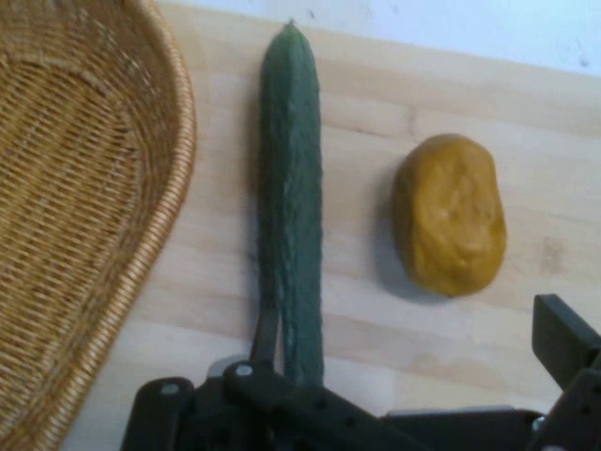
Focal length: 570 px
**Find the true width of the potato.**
61mm

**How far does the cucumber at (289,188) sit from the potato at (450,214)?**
89mm

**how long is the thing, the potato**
92mm

